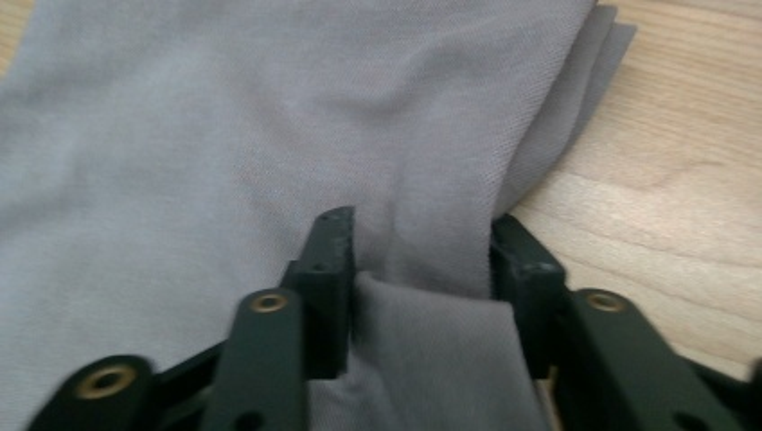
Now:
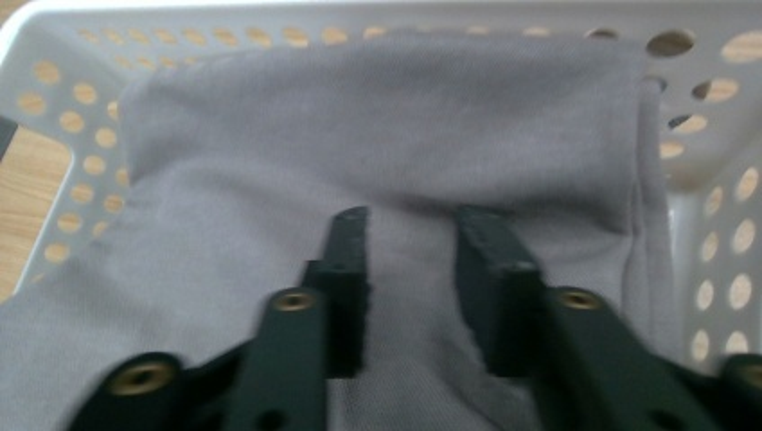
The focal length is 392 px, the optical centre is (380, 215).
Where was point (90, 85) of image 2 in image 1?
out of view
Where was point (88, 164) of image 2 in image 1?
out of view
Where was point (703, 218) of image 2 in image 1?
out of view
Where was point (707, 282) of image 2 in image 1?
out of view
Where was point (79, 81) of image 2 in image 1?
out of view
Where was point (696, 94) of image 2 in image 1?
out of view
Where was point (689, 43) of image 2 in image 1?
out of view
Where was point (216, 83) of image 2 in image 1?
out of view
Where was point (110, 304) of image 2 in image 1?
out of view
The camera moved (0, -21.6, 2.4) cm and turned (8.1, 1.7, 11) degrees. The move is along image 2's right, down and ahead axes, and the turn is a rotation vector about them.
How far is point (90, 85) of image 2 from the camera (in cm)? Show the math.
Match in image 1: out of view, so can't triangulate
Depth ≈ 17.2 cm
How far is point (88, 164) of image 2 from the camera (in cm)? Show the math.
Match in image 1: out of view, so can't triangulate
Depth ≈ 17.8 cm
